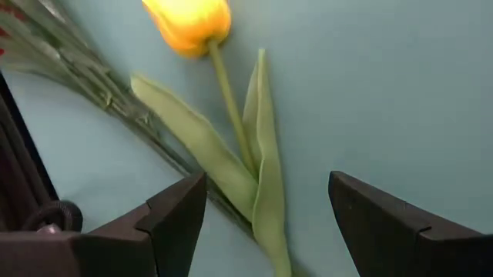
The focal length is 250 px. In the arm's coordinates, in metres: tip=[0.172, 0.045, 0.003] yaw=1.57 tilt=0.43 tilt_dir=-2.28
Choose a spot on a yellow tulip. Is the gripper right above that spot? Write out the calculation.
Yellow tulip: at (189, 22)
Going straight down, the gripper lands at: (275, 180)
Gap right in the picture ≈ -0.032 m
Gap up in the picture ≈ 0.068 m
Picture right, in the arm's axes = (cos(yaw), sin(yaw)) = (cos(1.57), sin(1.57)) = (0.001, 1.000)
Picture up, in the arm's axes = (-sin(yaw), cos(yaw)) = (-1.000, 0.001)
Move = gap right × picture right + gap up × picture up = -0.032 × (0.001, 1.000) + 0.068 × (-1.000, 0.001) = (-0.068, -0.032) m
New position = tip + move = (0.172, 0.045) + (-0.068, -0.032) = (0.104, 0.013) m
Distance to move = √((-0.068)² + (-0.032)²) = 0.075 m
Lined up (within 0.02 m)? 0.075 ≥ 0.02, so no
